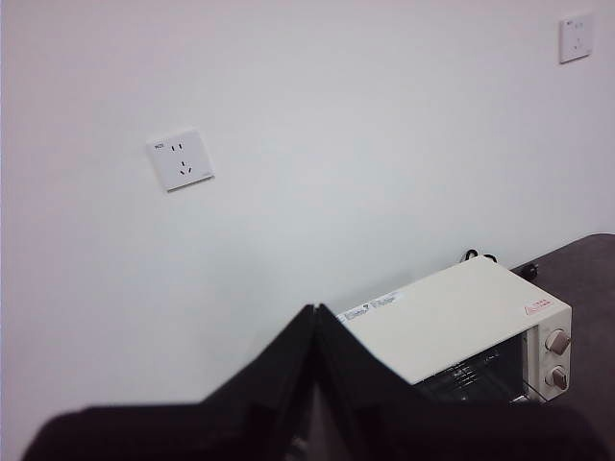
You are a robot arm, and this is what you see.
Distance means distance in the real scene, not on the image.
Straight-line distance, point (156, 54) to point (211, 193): 23.7cm.
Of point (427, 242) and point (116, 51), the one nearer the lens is point (116, 51).
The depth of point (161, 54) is 66.6cm.
